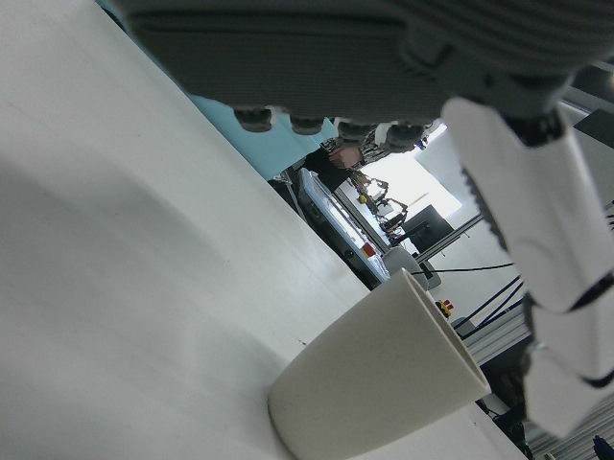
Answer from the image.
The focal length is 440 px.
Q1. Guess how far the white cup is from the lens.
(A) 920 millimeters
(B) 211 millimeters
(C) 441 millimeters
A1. B

